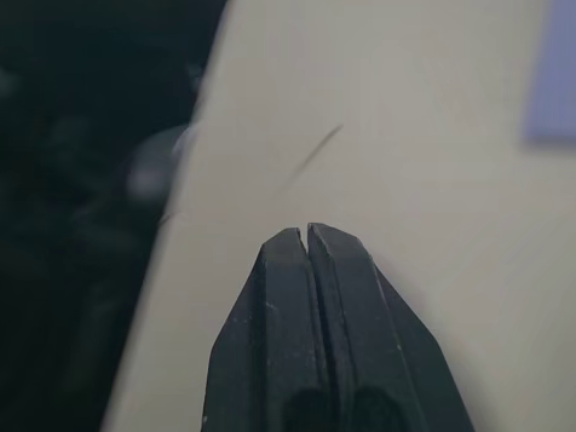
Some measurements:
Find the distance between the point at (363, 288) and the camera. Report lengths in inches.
2.8 inches
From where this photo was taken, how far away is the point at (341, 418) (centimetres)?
6.1 centimetres
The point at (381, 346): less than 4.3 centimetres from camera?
No
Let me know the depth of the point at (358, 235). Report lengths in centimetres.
10.4 centimetres
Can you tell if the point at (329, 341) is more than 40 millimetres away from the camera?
Yes
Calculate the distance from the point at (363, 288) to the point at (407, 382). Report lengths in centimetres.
1.5 centimetres
